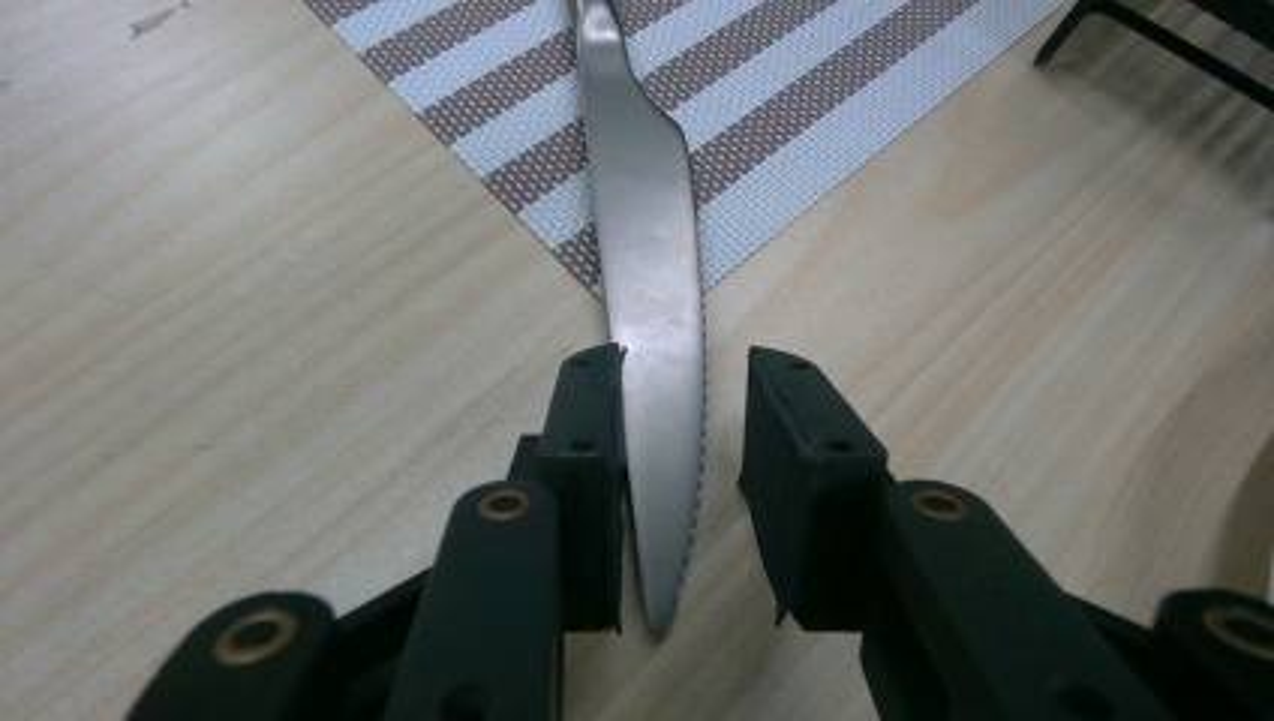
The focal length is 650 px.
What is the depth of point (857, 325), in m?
0.126
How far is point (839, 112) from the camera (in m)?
0.148
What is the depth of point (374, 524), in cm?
10.6
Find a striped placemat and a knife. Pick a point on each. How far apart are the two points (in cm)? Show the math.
Striped placemat: pixel (794, 82), depth ≈ 15.0 cm
Knife: pixel (638, 157), depth ≈ 13.2 cm
Offset in the image plane ≈ 4.3 cm
Depth offset = 15.0 - 13.2 = 1.8 cm
Distance = √(offset in the image plane² + depth offset²) = √(4.3² + 1.8²) = 4.7 cm
